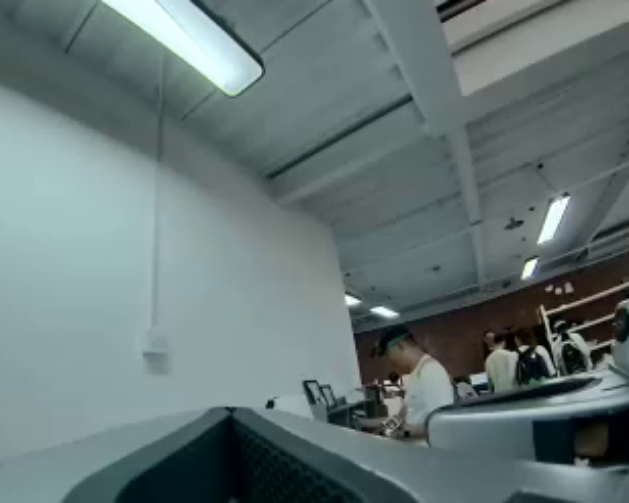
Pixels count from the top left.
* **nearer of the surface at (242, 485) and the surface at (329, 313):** The surface at (242, 485).
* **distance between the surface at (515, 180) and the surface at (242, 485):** 11.9ft.
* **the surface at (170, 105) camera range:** 4.9ft.
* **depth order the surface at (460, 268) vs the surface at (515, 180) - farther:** The surface at (460, 268).
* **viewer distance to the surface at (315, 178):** 7.1ft.
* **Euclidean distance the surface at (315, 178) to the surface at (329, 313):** 3.4ft.
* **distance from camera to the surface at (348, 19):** 4.4ft.
